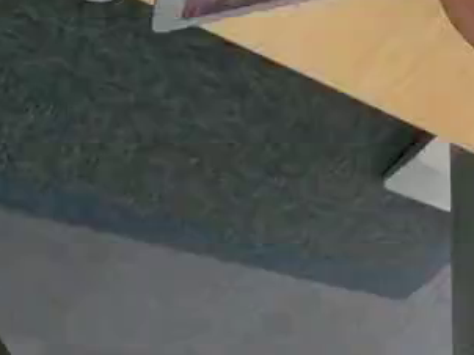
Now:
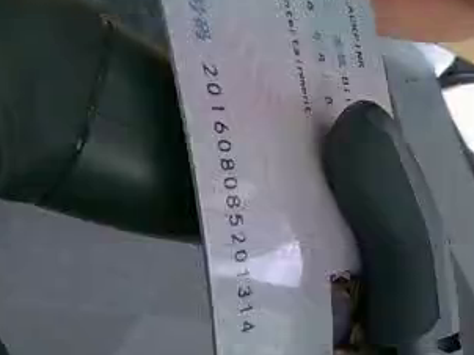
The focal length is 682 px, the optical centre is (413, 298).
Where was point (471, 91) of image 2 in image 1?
out of view
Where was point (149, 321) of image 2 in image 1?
out of view
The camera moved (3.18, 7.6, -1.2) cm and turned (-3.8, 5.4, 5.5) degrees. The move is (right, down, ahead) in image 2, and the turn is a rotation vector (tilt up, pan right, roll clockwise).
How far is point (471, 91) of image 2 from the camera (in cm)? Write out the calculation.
Same point in image 1: out of view, so can't triangulate
Estimated depth: about 180.7 cm
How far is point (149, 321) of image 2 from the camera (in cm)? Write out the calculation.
Same point in image 1: out of view, so can't triangulate
Estimated depth: about 220.6 cm
